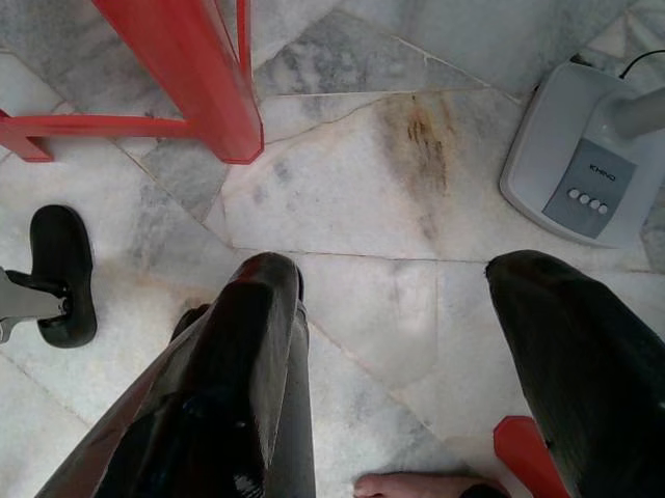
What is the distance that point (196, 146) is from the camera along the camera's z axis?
1.994ft

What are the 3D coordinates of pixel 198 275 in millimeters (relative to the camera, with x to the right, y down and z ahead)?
(-198, 43, 611)

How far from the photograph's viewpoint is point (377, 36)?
63.6 cm

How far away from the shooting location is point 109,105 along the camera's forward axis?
589mm

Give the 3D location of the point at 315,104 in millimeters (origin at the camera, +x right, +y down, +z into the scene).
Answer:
(-28, -214, 627)

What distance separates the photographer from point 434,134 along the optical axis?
2.126 feet

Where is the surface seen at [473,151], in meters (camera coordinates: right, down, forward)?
(0.219, -0.148, 0.655)

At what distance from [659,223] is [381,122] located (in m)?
0.495

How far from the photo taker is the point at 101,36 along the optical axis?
0.594 meters

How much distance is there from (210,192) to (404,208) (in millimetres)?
293

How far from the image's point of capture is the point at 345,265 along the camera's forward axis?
632 millimetres

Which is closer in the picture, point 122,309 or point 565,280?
point 565,280

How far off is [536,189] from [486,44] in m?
0.245

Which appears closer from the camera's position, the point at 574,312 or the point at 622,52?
the point at 574,312

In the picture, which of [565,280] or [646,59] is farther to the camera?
[646,59]

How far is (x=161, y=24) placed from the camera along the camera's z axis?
28.6cm

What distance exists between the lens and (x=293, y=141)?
2.047 ft

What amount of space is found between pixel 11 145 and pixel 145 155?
0.512 feet

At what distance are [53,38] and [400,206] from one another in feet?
1.824

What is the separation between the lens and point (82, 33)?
0.591 meters

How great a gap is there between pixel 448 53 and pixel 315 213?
0.326m
